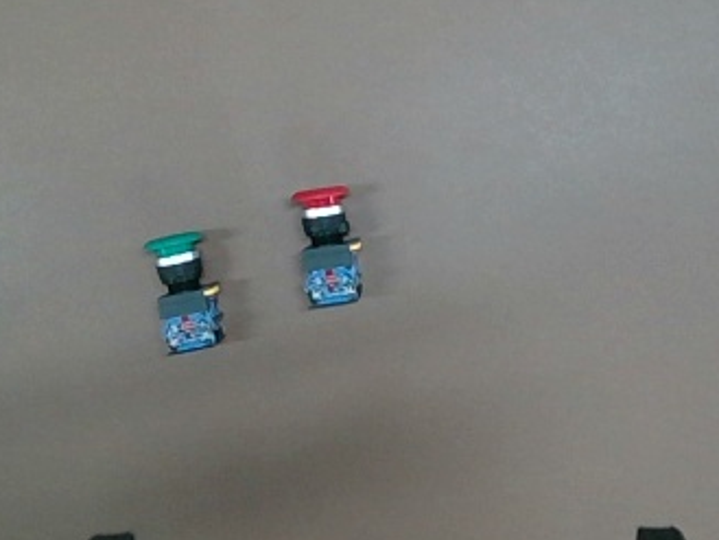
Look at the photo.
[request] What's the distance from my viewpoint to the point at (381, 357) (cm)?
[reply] 59.9 cm
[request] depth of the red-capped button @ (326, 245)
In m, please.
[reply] 0.569 m
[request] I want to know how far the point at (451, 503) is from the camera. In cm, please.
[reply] 60.3 cm
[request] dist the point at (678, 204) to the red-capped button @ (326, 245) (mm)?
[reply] 243 mm
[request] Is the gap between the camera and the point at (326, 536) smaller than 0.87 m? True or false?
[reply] True
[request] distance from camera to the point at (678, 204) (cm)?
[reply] 56.5 cm
